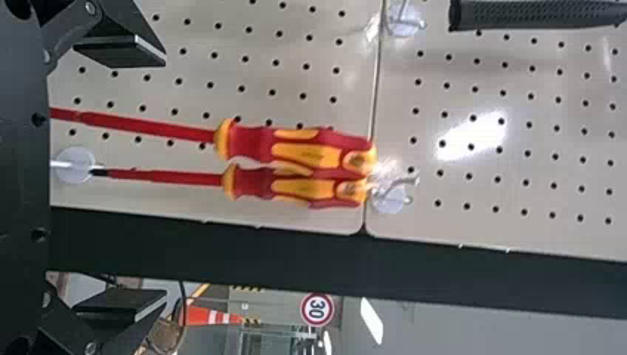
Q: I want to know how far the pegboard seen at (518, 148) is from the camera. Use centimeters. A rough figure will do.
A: ~32 centimeters
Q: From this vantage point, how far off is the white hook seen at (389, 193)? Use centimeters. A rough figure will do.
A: ~30 centimeters
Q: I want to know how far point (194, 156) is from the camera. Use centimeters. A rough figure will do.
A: ~30 centimeters
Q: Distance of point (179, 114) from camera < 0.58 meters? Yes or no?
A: yes
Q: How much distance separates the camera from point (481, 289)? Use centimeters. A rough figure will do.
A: ~32 centimeters
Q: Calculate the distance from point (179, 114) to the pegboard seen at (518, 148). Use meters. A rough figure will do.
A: ~0.33 meters
